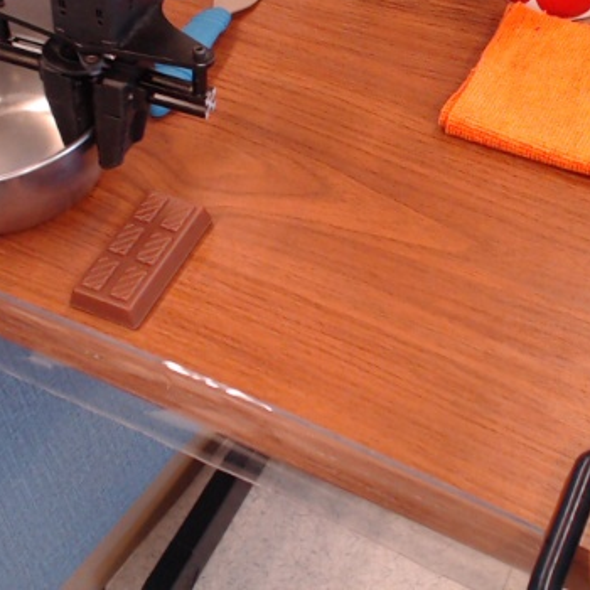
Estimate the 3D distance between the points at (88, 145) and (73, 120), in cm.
2.4
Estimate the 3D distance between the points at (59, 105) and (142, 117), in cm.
3.8
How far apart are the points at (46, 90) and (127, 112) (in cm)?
3.8
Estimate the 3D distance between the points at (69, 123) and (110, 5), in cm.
6.8
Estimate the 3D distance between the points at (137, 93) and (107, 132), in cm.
2.3
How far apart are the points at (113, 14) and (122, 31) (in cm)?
1.2
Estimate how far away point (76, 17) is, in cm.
40.8
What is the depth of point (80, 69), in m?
0.435
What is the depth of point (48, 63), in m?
0.427
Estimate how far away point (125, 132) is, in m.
0.437
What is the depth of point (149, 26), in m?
0.426
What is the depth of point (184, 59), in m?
0.411
